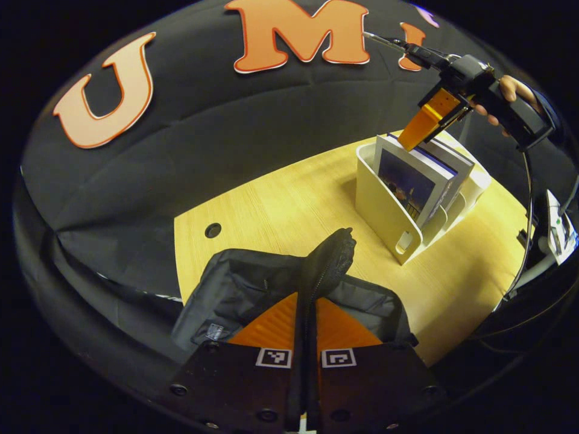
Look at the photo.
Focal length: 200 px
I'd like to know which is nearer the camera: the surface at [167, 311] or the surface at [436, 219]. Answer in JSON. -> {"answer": "surface at [436, 219]"}
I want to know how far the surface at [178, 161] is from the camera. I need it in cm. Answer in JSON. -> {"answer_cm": 41.3}
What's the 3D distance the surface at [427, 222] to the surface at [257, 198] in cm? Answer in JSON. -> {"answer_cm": 44.7}
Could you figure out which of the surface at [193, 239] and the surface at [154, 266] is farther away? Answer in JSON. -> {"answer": "surface at [154, 266]"}
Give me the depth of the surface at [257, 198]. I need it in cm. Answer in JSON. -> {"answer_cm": 55.7}
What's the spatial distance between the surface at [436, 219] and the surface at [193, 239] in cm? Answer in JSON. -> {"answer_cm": 61.5}
